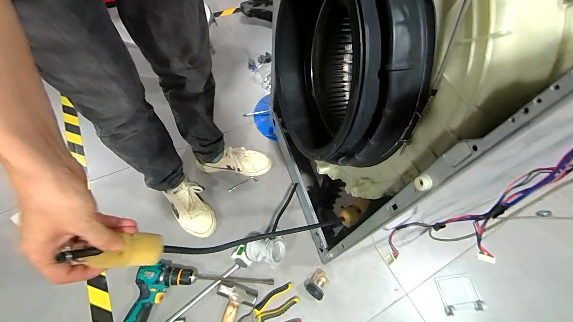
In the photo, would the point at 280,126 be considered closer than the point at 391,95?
No

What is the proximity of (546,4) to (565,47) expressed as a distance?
0.06 meters

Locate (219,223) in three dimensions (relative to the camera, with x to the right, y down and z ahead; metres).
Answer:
(-0.221, 0.206, 0.814)

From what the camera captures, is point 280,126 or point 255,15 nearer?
point 280,126

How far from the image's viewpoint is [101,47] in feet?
1.35

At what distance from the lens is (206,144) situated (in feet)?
2.50

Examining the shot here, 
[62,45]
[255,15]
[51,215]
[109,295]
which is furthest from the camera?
[255,15]

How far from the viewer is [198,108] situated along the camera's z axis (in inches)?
26.99

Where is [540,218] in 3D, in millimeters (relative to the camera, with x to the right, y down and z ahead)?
(877, 199, 848)

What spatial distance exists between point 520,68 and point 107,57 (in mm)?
589

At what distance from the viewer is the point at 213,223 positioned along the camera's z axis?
2.576 ft

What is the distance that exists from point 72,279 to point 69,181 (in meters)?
0.10

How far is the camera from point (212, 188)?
0.88 meters

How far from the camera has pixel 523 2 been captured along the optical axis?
254 mm

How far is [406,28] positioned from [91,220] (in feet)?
1.35

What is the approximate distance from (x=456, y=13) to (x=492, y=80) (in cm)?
8.9

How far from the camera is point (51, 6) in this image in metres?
0.34

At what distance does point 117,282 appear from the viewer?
0.72m

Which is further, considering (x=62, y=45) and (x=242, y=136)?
(x=242, y=136)

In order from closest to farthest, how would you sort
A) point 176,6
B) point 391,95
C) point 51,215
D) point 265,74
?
1. point 51,215
2. point 391,95
3. point 176,6
4. point 265,74

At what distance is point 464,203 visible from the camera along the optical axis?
14.38 inches

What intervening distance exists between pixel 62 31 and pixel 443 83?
54.0cm

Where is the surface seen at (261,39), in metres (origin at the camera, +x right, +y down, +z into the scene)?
(-0.132, -0.638, 1.286)
